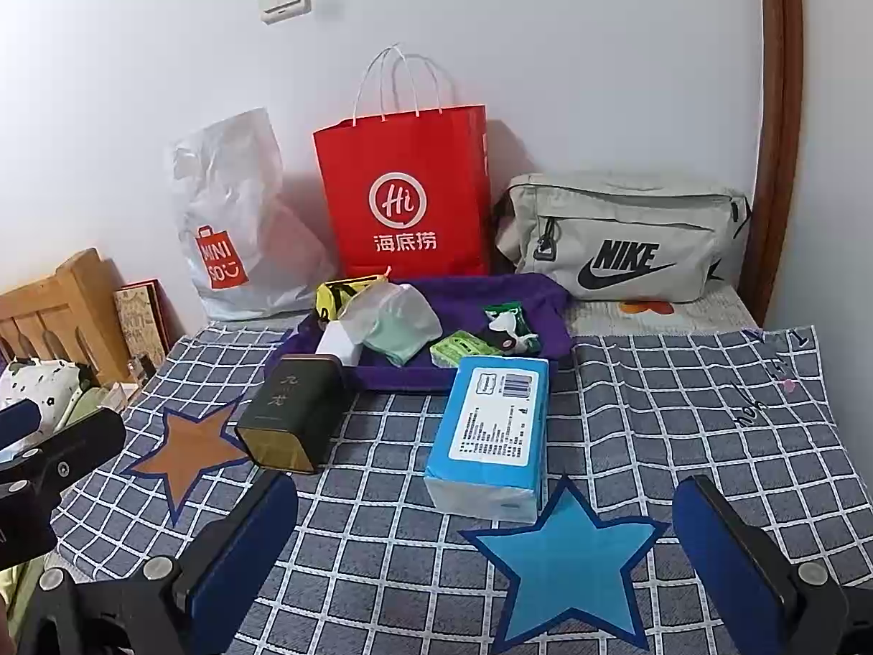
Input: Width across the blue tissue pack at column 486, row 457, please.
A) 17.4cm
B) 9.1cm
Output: B)
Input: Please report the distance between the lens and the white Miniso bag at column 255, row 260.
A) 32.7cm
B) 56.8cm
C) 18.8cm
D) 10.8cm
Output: B)
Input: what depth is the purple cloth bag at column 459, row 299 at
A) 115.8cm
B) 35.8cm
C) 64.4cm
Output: C)
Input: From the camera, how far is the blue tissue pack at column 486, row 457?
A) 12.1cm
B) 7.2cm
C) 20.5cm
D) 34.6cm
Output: D)
